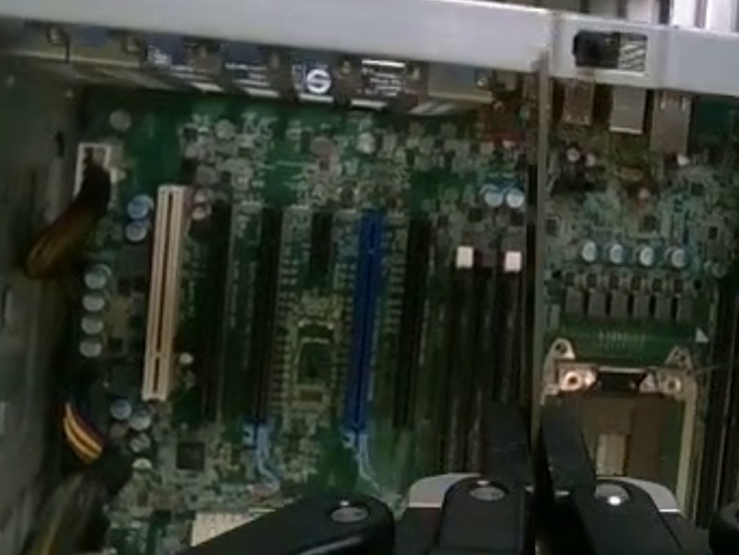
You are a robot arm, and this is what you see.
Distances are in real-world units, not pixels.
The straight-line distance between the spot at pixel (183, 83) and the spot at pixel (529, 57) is 6.0 in.
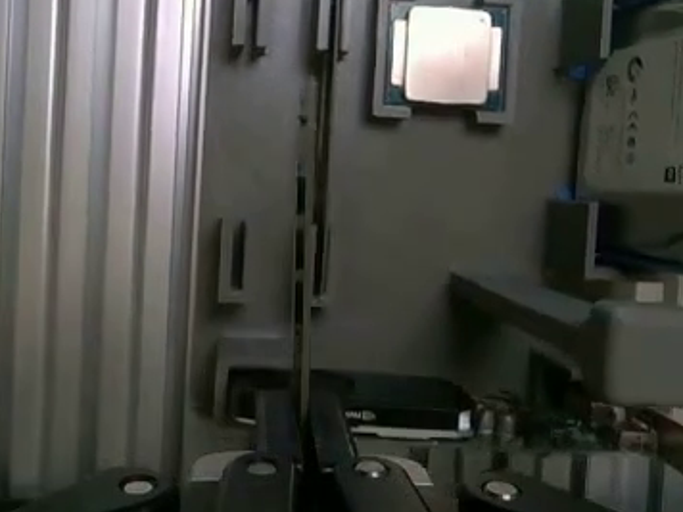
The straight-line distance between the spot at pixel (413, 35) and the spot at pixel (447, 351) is 5.8 in.
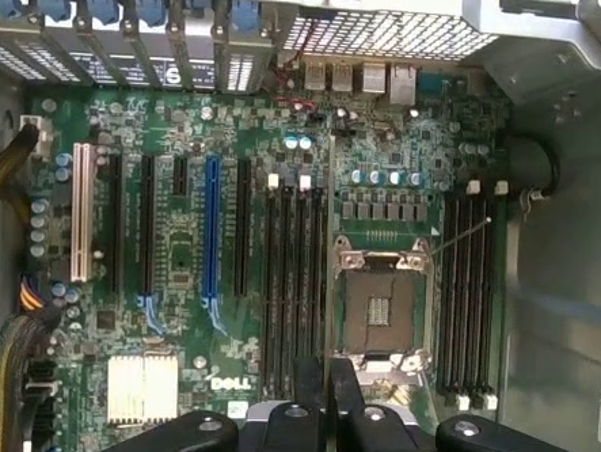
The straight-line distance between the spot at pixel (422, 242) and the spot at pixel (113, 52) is 9.2 in.
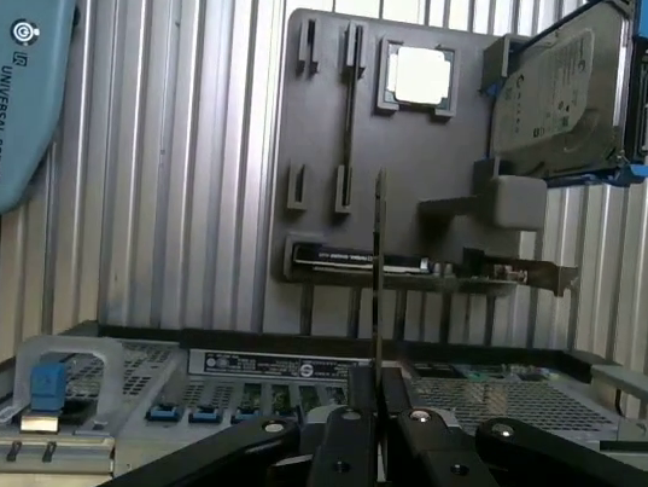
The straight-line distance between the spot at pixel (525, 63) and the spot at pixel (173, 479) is 14.1 in.
